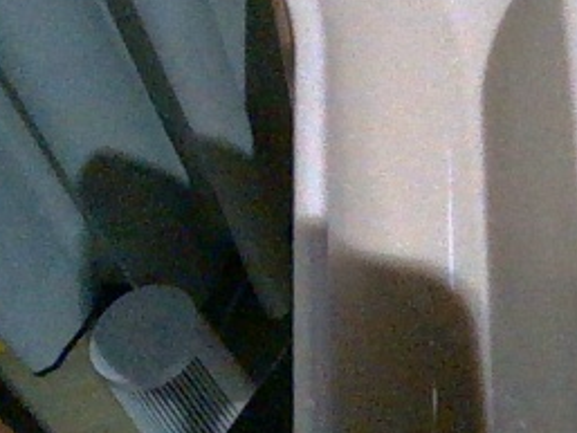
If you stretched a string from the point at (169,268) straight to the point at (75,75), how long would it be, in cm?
25.9 centimeters
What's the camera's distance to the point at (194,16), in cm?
75.1 centimeters
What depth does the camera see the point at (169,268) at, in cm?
96.5 centimeters
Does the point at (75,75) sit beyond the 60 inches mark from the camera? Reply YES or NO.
NO
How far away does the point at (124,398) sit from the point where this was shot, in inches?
34.0 inches
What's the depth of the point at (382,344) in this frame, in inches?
3.3 inches
